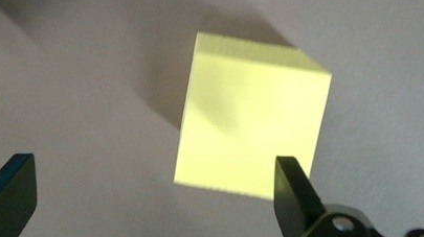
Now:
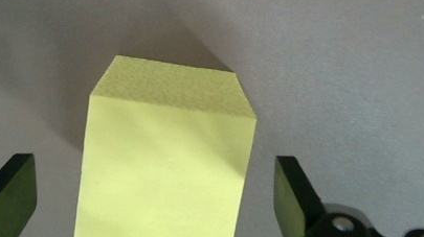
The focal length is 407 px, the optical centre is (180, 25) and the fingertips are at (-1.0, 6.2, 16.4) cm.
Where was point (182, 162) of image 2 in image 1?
[267, 111]
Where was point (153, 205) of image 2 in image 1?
[242, 146]
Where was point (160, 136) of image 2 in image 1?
[250, 88]
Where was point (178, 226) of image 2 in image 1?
[262, 165]
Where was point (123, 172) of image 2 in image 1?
[218, 117]
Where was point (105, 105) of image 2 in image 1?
[206, 61]
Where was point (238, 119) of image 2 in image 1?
[315, 76]
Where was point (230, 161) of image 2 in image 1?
[308, 112]
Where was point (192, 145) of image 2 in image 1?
[276, 97]
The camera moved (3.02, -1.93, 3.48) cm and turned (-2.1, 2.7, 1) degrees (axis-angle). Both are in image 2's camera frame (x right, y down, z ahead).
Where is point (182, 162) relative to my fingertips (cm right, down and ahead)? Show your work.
Match in image 1: (267, 111)
Lens distortion: small
Without the rotation = (267, 111) rotated by (2.1, -2.7, -1) degrees = (248, 93)
Disparity in y = 93 − 162 = -69 px
Pixels from centre = 93 − 25 = 68 px
Depth = (focal length × move down − pixels from centre × move ahead) / disparity = (407 × (-1.93) − 68 × 3.48) / (-69) = (-785.51 − 236.64) / (-69) = -1022.15 / (-69) = 14.8 cm
Right of the camera = (x − centre x) × depth / focal length = (182 − 180) × 14.8 / 407 = 0.1 cm
Down from the camera = (y − centre y) × depth / focal length = (162 − 25) × 14.8 / 407 = 5.0 cm
Offset = (right, down, depth) − fingertips = (0.1, 5.0, 14.8) − (-1.0, 6.2, 16.4) = (1.1, -1.2, -1.6) cm
Between the fingers? maybe
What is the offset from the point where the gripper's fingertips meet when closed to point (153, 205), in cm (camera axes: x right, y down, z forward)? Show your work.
Match in image 1: (242, 146)
Lens distortion: small
Without the rotation = (242, 146) rotated by (2.1, -2.7, -1) degrees = (224, 128)
Disparity in y = 128 − 205 = -77 px
Pixels from centre = 128 − 25 = 103 px
Depth = (focal length × move down − pixels from centre × move ahead) / disparity = (407 × (-1.93) − 103 × 3.48) / (-77) = (-785.51 − 358.44) / (-77) = -1143.95 / (-77) = 14.9 cm
Right of the camera = (x − centre x) × depth / focal length = (153 − 180) × 14.9 / 407 = -1.0 cm
Down from the camera = (y − centre y) × depth / focal length = (205 − 25) × 14.9 / 407 = 6.6 cm
Offset = (right, down, depth) − fingertips = (-1.0, 6.6, 14.9) − (-1.0, 6.2, 16.4) = (0.0, 0.4, -1.5) cm
Between the fingers? yes
